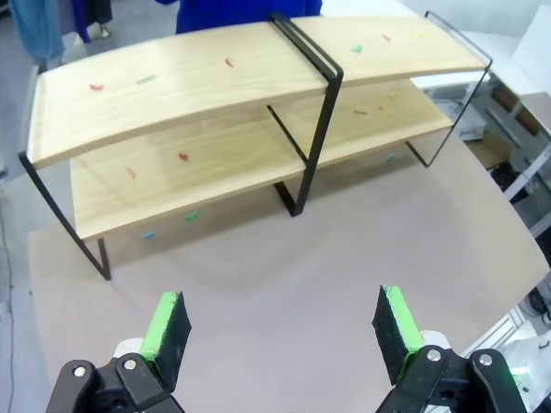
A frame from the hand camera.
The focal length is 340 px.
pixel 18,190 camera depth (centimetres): 156.3
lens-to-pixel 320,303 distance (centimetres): 62.3
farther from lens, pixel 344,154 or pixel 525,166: pixel 525,166
